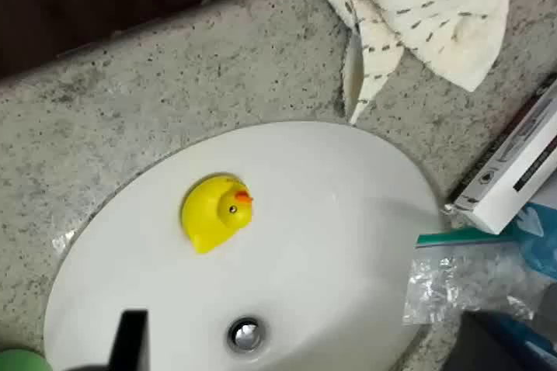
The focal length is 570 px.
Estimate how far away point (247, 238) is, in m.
0.55
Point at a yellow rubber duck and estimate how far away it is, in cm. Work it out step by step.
Position in the image: (215, 213)
Edge pixels: (184, 230), (247, 188)
Size in pixels = sqrt((247 - 184)^2 + (230 - 188)^2) = 76 px
Physical size: about 6.9 cm
Depth = focal length * physical size / size in pixels = 570 * 6.9 / 76 = 51.8 cm
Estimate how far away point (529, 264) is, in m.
0.59
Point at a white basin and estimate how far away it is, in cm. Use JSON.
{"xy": [308, 270], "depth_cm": 59.1}
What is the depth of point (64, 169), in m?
0.47
